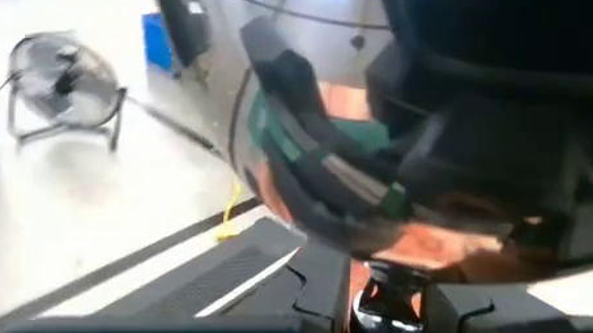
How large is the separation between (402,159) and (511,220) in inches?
0.75

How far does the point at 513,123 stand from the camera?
0.056m

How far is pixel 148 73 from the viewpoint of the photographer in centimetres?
370.0

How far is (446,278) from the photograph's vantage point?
0.220 feet

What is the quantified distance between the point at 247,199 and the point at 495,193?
84.21 inches

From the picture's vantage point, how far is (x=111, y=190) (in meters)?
2.169

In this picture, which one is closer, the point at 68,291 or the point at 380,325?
the point at 380,325

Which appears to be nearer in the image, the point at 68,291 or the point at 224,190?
the point at 68,291

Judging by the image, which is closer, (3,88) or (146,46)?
(3,88)

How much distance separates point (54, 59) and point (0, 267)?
1228mm

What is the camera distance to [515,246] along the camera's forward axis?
6.3cm

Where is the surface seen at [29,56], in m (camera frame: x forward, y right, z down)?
(2.386, -1.436, -0.594)

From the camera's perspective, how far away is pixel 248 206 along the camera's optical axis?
2.117m

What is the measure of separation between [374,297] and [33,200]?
231.4cm

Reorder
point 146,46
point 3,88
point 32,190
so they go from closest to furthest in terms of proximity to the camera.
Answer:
point 32,190 < point 3,88 < point 146,46

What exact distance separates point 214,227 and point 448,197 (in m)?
1.951

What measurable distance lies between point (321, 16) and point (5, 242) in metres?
2.103

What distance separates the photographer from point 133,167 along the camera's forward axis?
2.377 m

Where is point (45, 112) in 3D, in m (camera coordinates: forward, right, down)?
(2.505, -1.420, -0.305)

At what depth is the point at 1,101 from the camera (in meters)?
2.720

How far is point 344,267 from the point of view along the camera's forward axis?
0.075 meters

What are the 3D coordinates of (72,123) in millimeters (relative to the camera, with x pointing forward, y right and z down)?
(2570, -1301, -253)

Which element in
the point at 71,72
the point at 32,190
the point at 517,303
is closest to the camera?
the point at 517,303
